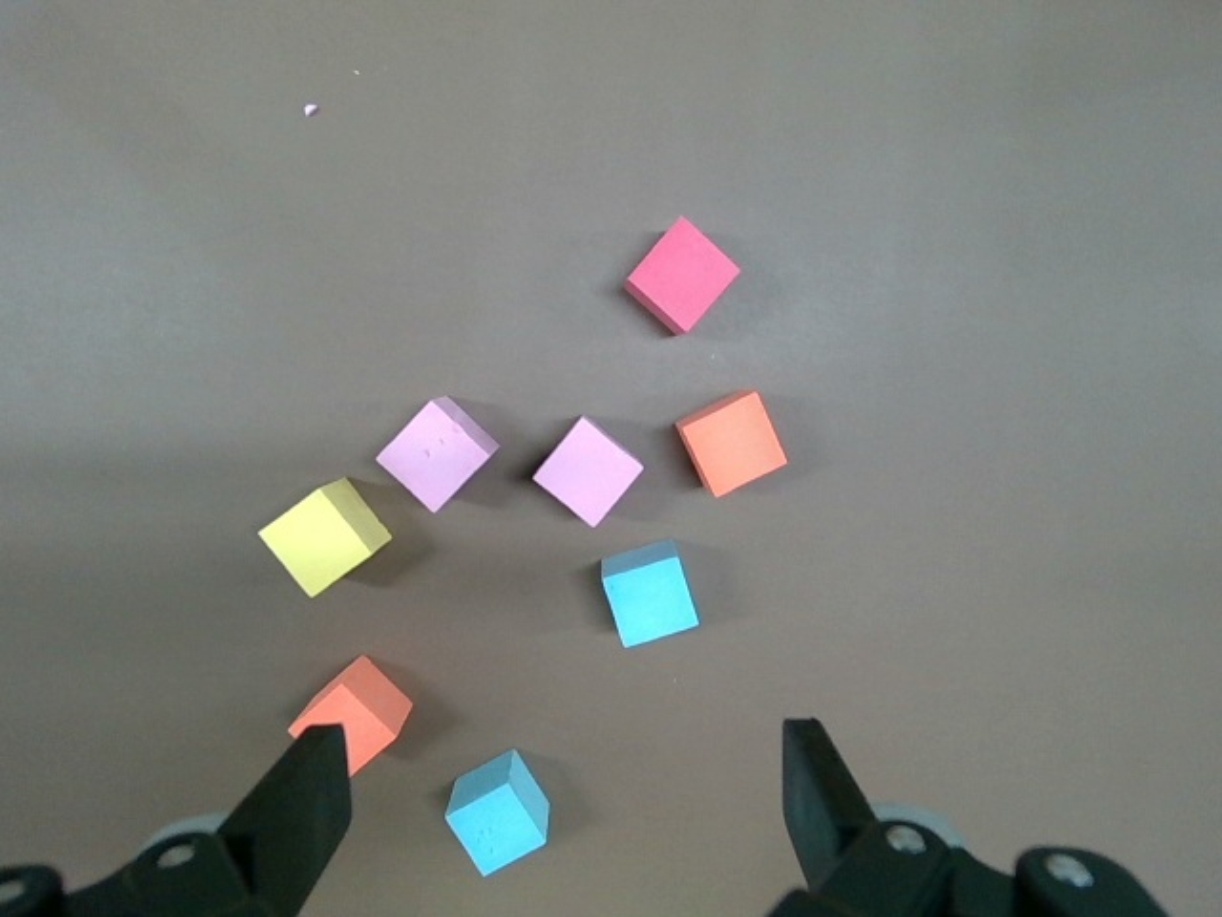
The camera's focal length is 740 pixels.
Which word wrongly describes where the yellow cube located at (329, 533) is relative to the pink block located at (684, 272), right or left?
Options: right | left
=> right
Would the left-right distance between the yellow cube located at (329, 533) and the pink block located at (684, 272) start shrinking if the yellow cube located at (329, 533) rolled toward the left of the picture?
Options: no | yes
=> no
